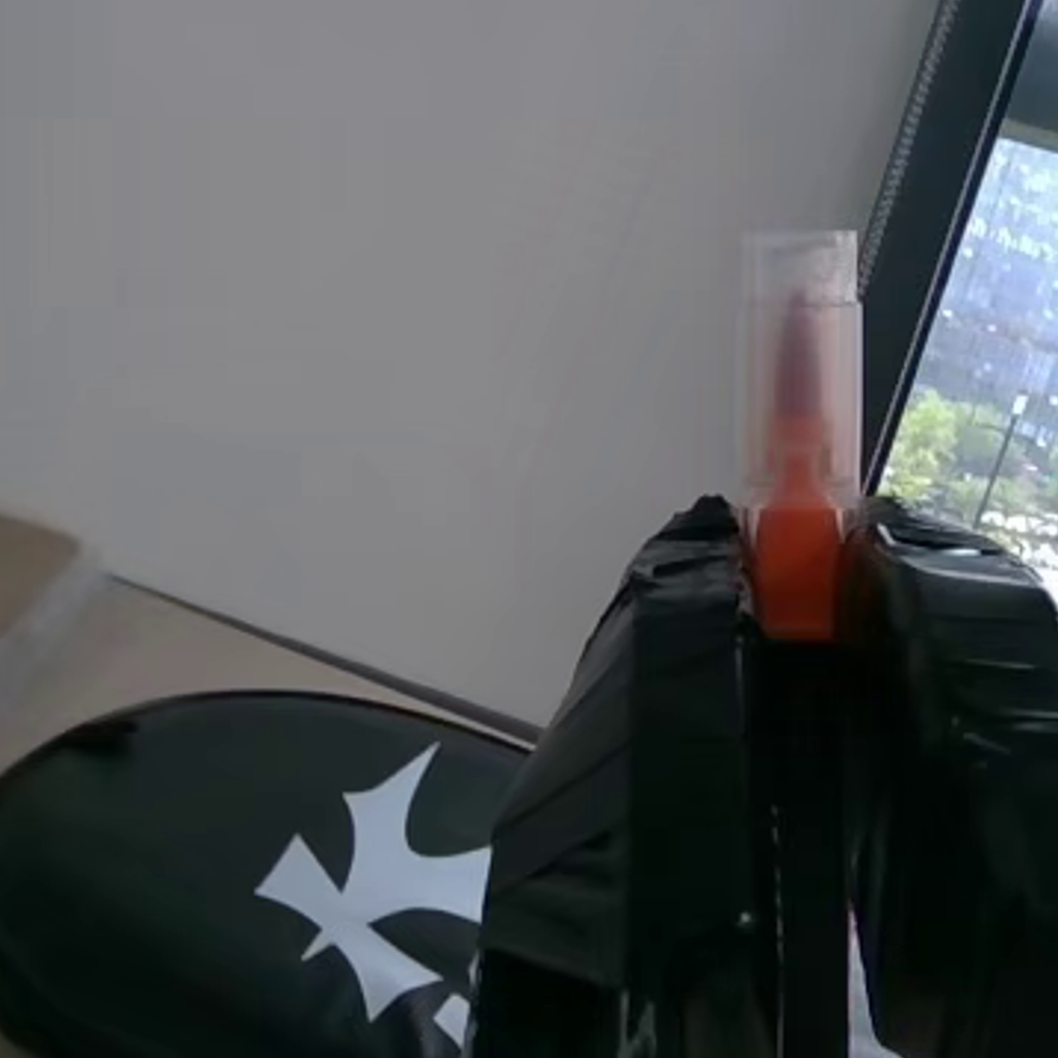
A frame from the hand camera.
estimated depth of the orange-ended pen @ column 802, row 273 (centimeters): 9.0
